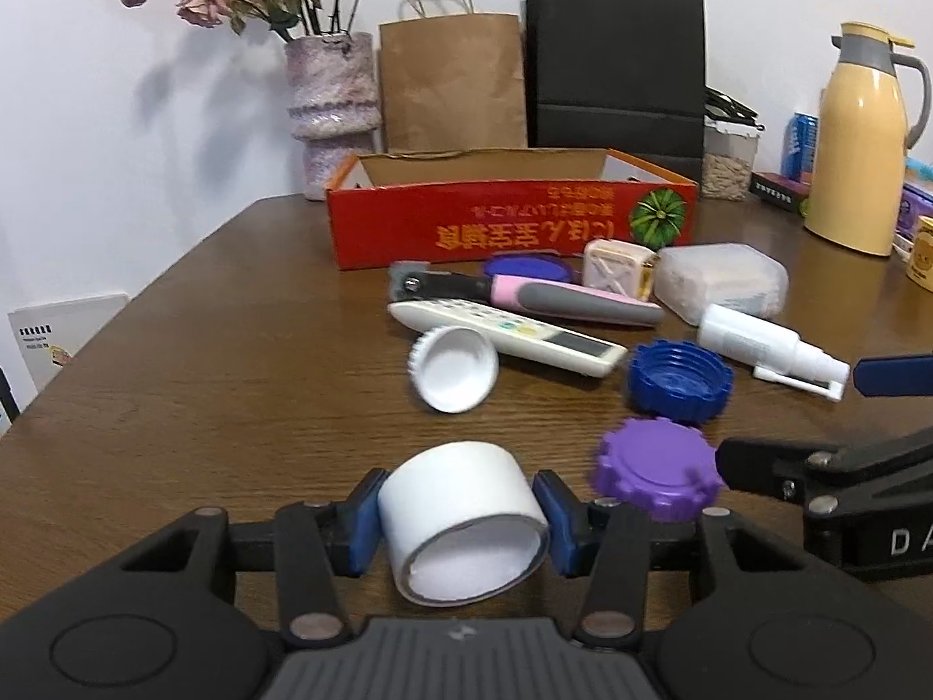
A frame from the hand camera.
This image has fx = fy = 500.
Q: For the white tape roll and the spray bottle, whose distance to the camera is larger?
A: That's the spray bottle.
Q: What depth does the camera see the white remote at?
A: 25.4 cm from the camera.
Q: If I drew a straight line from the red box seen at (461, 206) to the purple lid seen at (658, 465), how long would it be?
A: The distance is about 28.0 cm.
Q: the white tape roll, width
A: I'd say 3.9 cm.
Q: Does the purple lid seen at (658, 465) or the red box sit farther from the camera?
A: The red box lies farther out.
